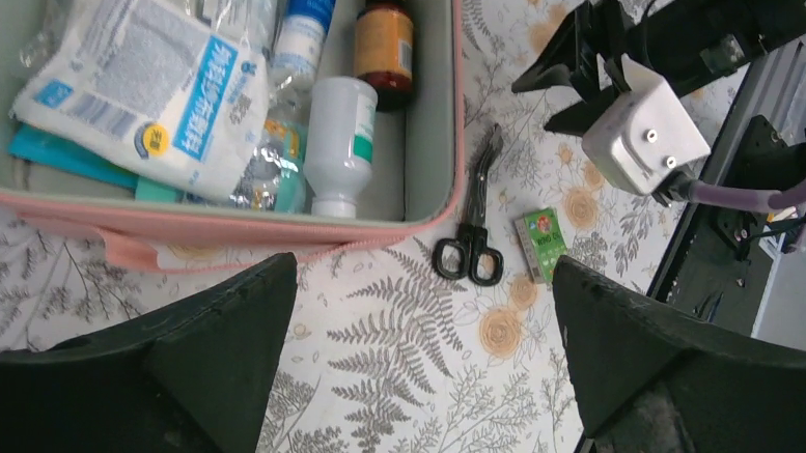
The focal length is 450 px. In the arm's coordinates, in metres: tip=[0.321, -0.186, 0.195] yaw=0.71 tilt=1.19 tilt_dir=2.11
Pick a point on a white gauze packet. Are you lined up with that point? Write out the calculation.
White gauze packet: at (141, 90)
Going straight down, the gripper lands at: (319, 301)
Offset right in the image ≈ -0.116 m
Offset up in the image ≈ 0.105 m
Image right, in the arm's axes = (cos(yaw), sin(yaw)) = (cos(0.71), sin(0.71)) = (0.758, 0.652)
Image up, in the arm's axes = (-sin(yaw), cos(yaw)) = (-0.652, 0.758)
Move = offset right * image right + offset up * image up = -0.116 * (0.758, 0.652) + 0.105 * (-0.652, 0.758) = (-0.156, 0.004) m
Target = tip + move = (0.321, -0.186) + (-0.156, 0.004) = (0.165, -0.182) m
Distance to move = sqrt((-0.156)^2 + 0.004^2) = 0.156 m
Lined up (within 0.02 m)? 0.156 >= 0.02, so no
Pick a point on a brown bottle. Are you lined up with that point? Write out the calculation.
Brown bottle: at (384, 38)
Going straight down, the gripper lands at: (319, 301)
Offset right in the image ≈ 0.023 m
Offset up in the image ≈ 0.183 m
Image right, in the arm's axes = (cos(yaw), sin(yaw)) = (cos(0.71), sin(0.71)) = (0.758, 0.652)
Image up, in the arm's axes = (-sin(yaw), cos(yaw)) = (-0.652, 0.758)
Move = offset right * image right + offset up * image up = 0.023 * (0.758, 0.652) + 0.183 * (-0.652, 0.758) = (-0.102, 0.154) m
Target = tip + move = (0.321, -0.186) + (-0.102, 0.154) = (0.219, -0.032) m
Distance to move = sqrt((-0.102)^2 + 0.154^2) = 0.185 m
Lined up (within 0.02 m)? 0.185 >= 0.02, so no
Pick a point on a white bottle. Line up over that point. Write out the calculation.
White bottle: at (340, 142)
Going straight down, the gripper lands at: (319, 301)
Offset right in the image ≈ -0.003 m
Offset up in the image ≈ 0.098 m
Image right, in the arm's axes = (cos(yaw), sin(yaw)) = (cos(0.71), sin(0.71)) = (0.758, 0.652)
Image up, in the arm's axes = (-sin(yaw), cos(yaw)) = (-0.652, 0.758)
Move = offset right * image right + offset up * image up = -0.003 * (0.758, 0.652) + 0.098 * (-0.652, 0.758) = (-0.066, 0.072) m
Target = tip + move = (0.321, -0.186) + (-0.066, 0.072) = (0.255, -0.114) m
Distance to move = sqrt((-0.066)^2 + 0.072^2) = 0.098 m
Lined up before the move (within 0.02 m)? 0.098 >= 0.02, so no
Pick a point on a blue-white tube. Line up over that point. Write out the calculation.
Blue-white tube: at (305, 18)
Going straight down, the gripper lands at: (319, 301)
Offset right in the image ≈ -0.032 m
Offset up in the image ≈ 0.190 m
Image right, in the arm's axes = (cos(yaw), sin(yaw)) = (cos(0.71), sin(0.71)) = (0.758, 0.652)
Image up, in the arm's axes = (-sin(yaw), cos(yaw)) = (-0.652, 0.758)
Move = offset right * image right + offset up * image up = -0.032 * (0.758, 0.652) + 0.190 * (-0.652, 0.758) = (-0.148, 0.123) m
Target = tip + move = (0.321, -0.186) + (-0.148, 0.123) = (0.173, -0.063) m
Distance to move = sqrt((-0.148)^2 + 0.123^2) = 0.192 m
Lined up before the move (within 0.02 m)? 0.192 >= 0.02, so no
